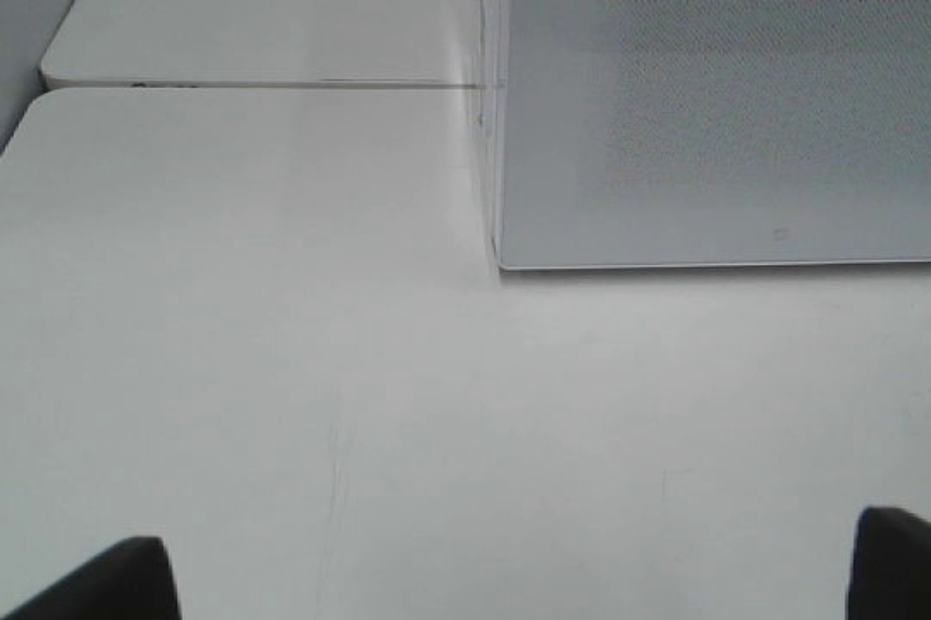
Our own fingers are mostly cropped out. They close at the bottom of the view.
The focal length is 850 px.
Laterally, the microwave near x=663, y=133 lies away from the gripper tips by 8.3cm to the right.
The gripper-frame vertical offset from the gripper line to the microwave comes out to 3.1cm up.
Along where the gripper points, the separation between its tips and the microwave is 37.5cm.
